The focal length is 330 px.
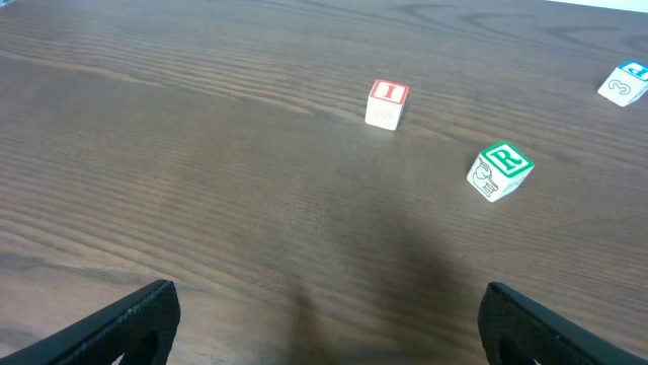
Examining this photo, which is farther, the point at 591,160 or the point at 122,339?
the point at 591,160

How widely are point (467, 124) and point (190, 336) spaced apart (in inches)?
11.32

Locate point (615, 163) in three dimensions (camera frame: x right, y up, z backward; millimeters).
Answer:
(255, 17, -287)

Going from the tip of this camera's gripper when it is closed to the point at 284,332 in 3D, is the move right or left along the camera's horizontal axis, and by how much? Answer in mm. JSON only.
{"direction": "left", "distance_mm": 24}

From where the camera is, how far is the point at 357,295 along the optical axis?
0.211 metres

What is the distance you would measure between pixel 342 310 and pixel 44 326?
17.9cm

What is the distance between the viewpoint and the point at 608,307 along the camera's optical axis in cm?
20.9

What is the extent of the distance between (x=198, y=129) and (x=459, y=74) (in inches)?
11.08

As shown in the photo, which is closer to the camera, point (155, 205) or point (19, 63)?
point (155, 205)

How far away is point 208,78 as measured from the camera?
1.146ft

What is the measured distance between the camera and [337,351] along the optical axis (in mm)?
190

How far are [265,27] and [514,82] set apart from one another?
0.303 m

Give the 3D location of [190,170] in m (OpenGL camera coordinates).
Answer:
(-0.112, 0.010, -0.271)

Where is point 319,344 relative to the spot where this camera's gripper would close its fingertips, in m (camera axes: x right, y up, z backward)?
(-0.003, -0.061, -0.098)

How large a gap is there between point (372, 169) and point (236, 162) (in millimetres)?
114

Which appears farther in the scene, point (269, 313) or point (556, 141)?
point (556, 141)

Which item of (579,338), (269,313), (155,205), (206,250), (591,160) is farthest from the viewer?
(591,160)

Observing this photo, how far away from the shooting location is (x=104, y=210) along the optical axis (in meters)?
0.245

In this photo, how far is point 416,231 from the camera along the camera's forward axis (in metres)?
0.241

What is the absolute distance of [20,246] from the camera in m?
0.225

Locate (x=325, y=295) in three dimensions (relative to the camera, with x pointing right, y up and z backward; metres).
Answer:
(-0.001, -0.072, -0.210)

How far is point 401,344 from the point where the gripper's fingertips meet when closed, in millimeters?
124

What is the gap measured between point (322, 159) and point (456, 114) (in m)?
0.145

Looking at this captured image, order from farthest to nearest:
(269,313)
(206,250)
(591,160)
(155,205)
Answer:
(591,160) > (155,205) > (206,250) > (269,313)

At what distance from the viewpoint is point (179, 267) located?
0.219m

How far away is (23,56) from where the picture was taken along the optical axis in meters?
0.366

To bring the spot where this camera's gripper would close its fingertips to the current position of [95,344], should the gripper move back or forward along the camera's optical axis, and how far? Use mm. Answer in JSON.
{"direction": "back", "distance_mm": 31}
